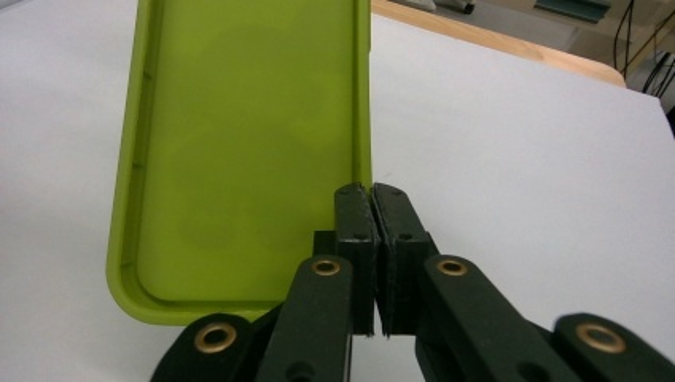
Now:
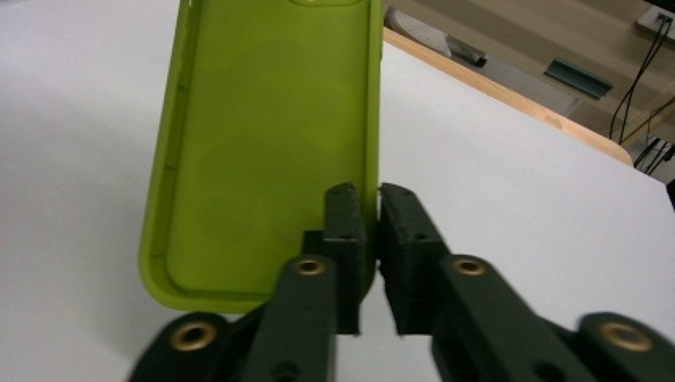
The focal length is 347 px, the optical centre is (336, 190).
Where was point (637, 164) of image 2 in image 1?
[648, 86]
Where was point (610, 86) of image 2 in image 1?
[607, 6]
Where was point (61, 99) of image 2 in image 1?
[0, 123]
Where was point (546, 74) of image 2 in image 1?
[537, 7]
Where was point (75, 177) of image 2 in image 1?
[21, 198]
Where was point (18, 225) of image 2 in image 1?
out of view
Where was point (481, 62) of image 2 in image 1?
[469, 9]
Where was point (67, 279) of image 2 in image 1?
[19, 299]
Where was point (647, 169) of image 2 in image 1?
[659, 88]
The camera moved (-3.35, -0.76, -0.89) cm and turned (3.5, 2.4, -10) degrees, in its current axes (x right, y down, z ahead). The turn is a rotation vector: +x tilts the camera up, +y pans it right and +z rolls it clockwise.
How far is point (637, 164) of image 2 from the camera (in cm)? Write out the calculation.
In image 1: (648, 86)
Lens distortion: small
Without the rotation = (648, 86) rotated by (-3.5, -2.4, 10) degrees = (630, 163)
Parallax in x = 630 - 637 = -7 px, too small to triangulate
Estimated depth ~ 129.2 cm
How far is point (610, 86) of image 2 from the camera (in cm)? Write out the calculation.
In image 1: (607, 6)
Lens distortion: small
Without the rotation = (607, 6) rotated by (-3.5, -2.4, 10) degrees = (602, 83)
Parallax in x = 602 - 610 = -8 px, too small to triangulate
Estimated depth ~ 118.8 cm
